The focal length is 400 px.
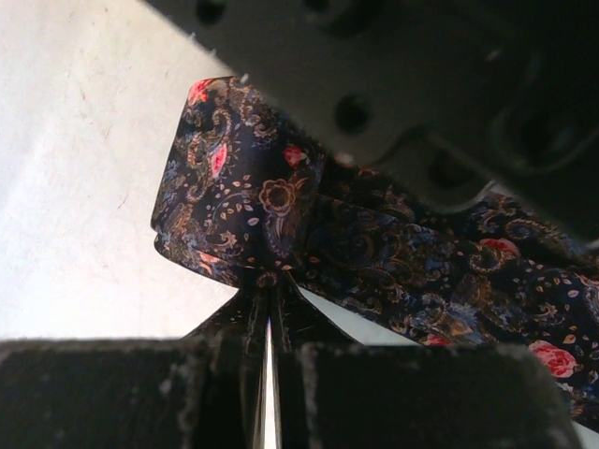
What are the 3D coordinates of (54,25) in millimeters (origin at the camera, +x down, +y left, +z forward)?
(-87, 107, 168)

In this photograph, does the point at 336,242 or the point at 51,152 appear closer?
the point at 336,242

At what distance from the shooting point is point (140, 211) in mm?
167

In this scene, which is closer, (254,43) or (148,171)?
(254,43)

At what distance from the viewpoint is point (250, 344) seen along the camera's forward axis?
7.8 centimetres

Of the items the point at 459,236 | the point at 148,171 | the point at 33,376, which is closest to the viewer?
the point at 33,376

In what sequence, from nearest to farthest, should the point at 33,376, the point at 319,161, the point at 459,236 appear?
the point at 33,376 < the point at 319,161 < the point at 459,236

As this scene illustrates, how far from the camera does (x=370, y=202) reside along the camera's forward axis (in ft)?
0.446

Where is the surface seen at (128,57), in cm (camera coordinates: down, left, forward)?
(-6.9, 7.0, 16.0)

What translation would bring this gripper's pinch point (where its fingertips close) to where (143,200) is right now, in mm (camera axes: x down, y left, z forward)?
(-28, 54, 17)

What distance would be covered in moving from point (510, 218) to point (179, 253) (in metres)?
0.098

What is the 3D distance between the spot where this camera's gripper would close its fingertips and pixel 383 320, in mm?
44

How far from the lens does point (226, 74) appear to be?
14.9cm

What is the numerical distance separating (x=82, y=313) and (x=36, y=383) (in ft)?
0.570

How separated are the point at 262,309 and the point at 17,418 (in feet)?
0.235

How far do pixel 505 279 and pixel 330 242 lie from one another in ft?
0.174

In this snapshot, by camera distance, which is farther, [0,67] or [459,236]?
[0,67]

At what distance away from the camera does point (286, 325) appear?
0.089 metres

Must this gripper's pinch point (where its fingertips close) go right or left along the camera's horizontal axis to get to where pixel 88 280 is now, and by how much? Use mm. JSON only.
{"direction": "left", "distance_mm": 86}

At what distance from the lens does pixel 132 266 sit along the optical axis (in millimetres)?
171

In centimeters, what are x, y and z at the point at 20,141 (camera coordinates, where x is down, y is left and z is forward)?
(-3.9, 13.2, 18.0)

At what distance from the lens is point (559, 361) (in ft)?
0.391

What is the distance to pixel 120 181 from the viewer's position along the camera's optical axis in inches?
6.61

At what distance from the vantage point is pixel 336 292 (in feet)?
0.453

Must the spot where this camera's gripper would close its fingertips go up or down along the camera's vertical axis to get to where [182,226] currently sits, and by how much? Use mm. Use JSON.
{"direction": "up", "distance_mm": 17}

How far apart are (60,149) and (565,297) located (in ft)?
0.656

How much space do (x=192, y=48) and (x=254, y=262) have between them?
9.7cm
